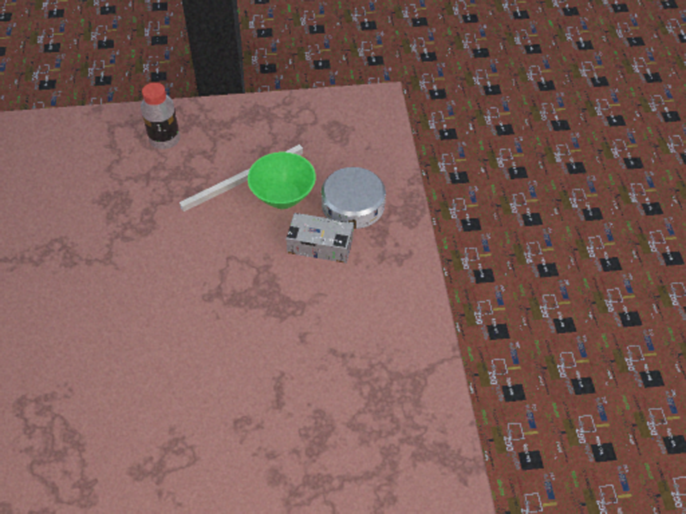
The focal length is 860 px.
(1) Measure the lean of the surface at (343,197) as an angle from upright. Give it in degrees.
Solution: 90 degrees
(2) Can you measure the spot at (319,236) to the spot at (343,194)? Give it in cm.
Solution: 7.3 cm
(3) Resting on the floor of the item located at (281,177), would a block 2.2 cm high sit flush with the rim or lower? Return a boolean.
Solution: true
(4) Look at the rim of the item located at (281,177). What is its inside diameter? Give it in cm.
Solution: 8.4 cm
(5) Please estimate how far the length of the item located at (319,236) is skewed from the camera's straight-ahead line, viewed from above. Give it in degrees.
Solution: 79 degrees
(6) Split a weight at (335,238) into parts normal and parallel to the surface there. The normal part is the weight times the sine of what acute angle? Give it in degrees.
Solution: 89 degrees
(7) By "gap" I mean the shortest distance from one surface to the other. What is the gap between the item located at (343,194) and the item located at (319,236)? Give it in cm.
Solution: 1.0 cm
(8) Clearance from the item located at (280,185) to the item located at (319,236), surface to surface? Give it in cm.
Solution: 1.3 cm
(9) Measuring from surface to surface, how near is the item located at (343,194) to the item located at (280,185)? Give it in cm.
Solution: 1.2 cm
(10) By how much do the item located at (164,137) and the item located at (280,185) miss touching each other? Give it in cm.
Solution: 13.9 cm
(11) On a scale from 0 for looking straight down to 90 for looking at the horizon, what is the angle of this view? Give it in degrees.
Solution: 36 degrees
